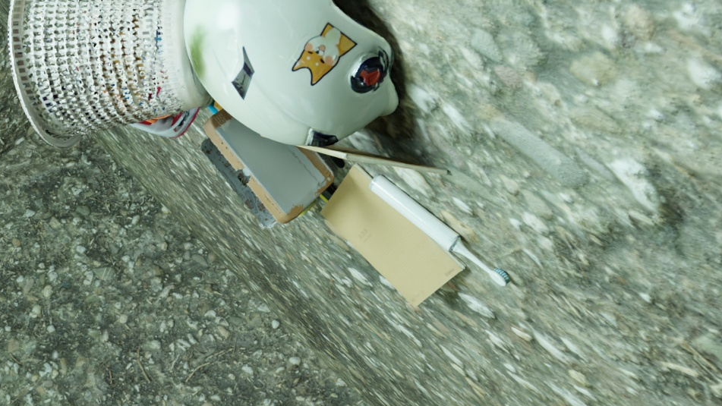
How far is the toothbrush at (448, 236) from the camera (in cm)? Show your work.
Edge pixels: (372, 179), (505, 285)
Actual size across the line of sight ≈ 22.6 cm
Apparent size = sqrt((505 - 372)^2 + (285 - 179)^2) = 170 px
Focal length ≈ 700 px
Distance = focal length * actual size / apparent size = 700 * 22.6 / 170 = 93.1 cm
